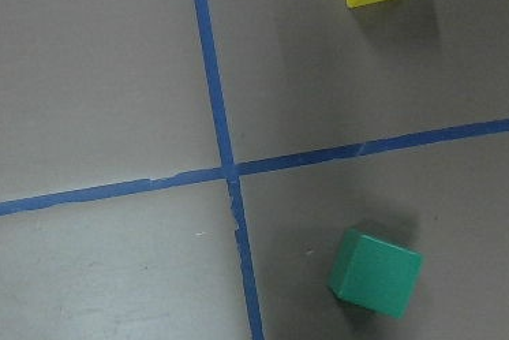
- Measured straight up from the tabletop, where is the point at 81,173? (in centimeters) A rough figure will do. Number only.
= 0
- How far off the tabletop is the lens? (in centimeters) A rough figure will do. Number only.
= 49
